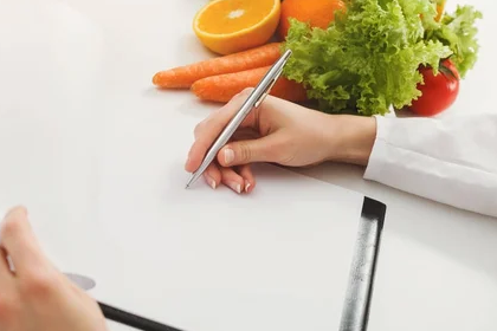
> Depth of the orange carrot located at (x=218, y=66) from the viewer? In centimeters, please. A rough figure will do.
93 centimeters
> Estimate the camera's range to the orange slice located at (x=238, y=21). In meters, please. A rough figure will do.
0.98 meters
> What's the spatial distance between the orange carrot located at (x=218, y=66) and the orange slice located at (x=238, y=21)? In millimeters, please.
66 millimeters
